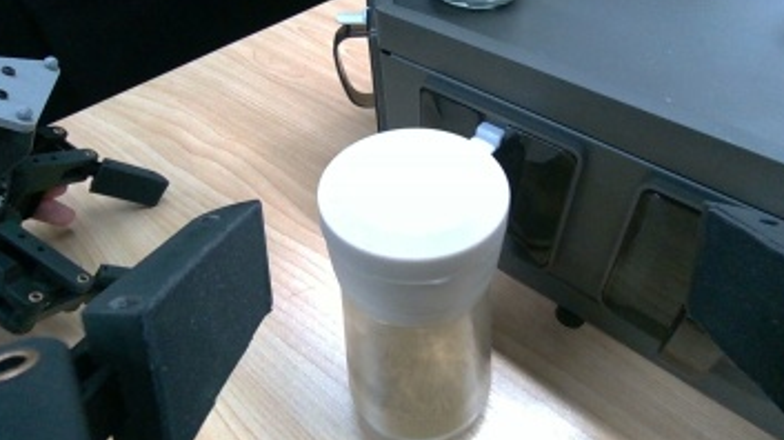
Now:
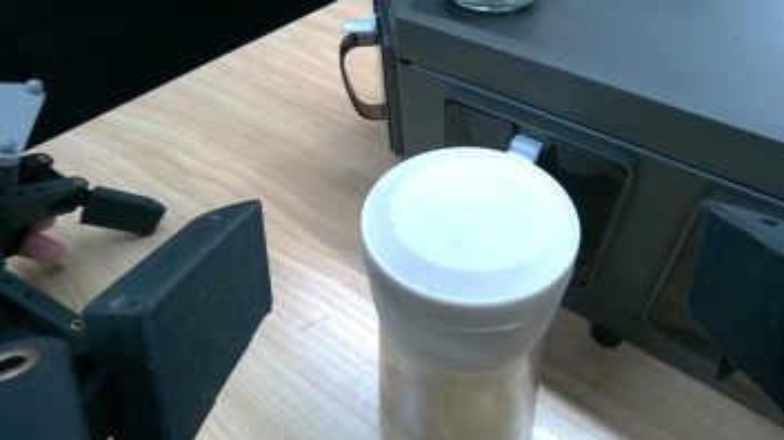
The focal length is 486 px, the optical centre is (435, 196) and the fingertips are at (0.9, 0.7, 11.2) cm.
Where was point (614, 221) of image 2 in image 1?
[568, 205]
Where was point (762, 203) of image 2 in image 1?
[695, 191]
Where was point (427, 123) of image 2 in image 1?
[404, 109]
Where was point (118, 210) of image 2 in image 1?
[125, 181]
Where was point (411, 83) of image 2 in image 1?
[392, 72]
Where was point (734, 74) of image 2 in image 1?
[691, 73]
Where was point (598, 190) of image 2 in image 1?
[553, 175]
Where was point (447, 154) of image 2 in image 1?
[407, 133]
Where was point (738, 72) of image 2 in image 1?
[696, 71]
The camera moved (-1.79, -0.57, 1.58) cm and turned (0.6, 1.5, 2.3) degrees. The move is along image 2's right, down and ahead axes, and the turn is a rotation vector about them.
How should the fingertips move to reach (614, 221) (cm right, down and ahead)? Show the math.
Same point in image 1: (568, 205)
Lens distortion: small
Without the rotation = (568, 205) rotated by (-0.6, -1.5, -2.3) degrees = (555, 205)
Disparity in x = 555 - 614 = -59 px
Pixels from centre = 555 - 435 = 120 px
Depth = (focal length * move right - pixels from centre * move ahead) / disparity = (486 * (-1.79) - 120 * 1.58) / (-59) = (-869.94 - 189.6) / (-59) = -1059.54 / (-59) = 18.0 cm
Right of the camera = (x - centre x) * depth / focal length = (614 - 435) * 18.0 / 486 = 6.6 cm
Down from the camera = (y - centre y) * depth / focal length = (221 - 196) * 18.0 / 486 = 0.9 cm
From the fingertips = (right, down, depth) - fingertips = (6.6, 0.9, 18.0) - (0.9, 0.7, 11.2) = (5.7, 0.2, 6.8) cm
Between the fingers? no
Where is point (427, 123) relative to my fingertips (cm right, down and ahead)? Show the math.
Same point in image 1: (404, 109)
Lens distortion: small
Without the rotation = (404, 109) rotated by (-0.6, -1.5, -2.3) degrees = (388, 116)
Disparity in x = 388 - 427 = -39 px
Pixels from centre = 388 - 435 = -47 px
Depth = (focal length * move right - pixels from centre * move ahead) / disparity = (486 * (-1.79) - (-47) * 1.58) / (-39) = (-869.94 - (-74.26)) / (-39) = -795.68 / (-39) = 20.4 cm
Right of the camera = (x - centre x) * depth / focal length = (427 - 435) * 20.4 / 486 = -0.3 cm
Down from the camera = (y - centre y) * depth / focal length = (123 - 196) * 20.4 / 486 = -3.1 cm
From the fingertips = (right, down, depth) - fingertips = (-0.3, -3.1, 20.4) - (0.9, 0.7, 11.2) = (-1.2, -3.8, 9.2) cm
Between the fingers? no
